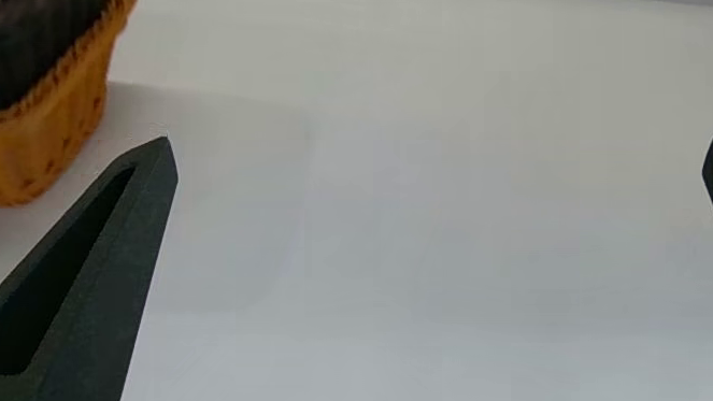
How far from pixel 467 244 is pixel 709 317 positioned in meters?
0.13

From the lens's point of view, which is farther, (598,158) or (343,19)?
(343,19)

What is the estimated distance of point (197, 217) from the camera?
41.7 cm

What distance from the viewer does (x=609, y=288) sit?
1.241 feet

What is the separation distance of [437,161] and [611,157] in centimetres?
12.1

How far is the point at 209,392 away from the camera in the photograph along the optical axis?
1.074 feet

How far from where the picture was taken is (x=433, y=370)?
1.108ft

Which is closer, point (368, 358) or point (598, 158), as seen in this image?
point (368, 358)

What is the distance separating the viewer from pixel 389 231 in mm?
412

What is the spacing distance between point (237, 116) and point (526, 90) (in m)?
0.22

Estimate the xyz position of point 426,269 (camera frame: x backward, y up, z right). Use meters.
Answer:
(-0.389, -0.038, 0.040)

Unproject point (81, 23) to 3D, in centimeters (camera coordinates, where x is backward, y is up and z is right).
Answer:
(-43.0, 11.0, -16.9)

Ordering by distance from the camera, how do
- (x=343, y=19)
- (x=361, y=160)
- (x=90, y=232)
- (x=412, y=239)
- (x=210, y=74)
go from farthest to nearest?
(x=343, y=19)
(x=210, y=74)
(x=361, y=160)
(x=412, y=239)
(x=90, y=232)

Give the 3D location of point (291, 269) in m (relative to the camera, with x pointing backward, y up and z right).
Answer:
(-0.386, -0.038, -0.035)

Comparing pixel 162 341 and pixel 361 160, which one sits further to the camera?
pixel 361 160

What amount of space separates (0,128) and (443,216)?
0.827 ft

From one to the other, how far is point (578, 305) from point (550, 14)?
0.35m

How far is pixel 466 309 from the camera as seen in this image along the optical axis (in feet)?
1.21

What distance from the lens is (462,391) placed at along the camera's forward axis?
329mm

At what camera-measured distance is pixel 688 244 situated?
405 millimetres

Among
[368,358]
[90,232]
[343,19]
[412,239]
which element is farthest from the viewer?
[343,19]

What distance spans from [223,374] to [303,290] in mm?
64

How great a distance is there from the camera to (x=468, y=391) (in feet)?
1.08
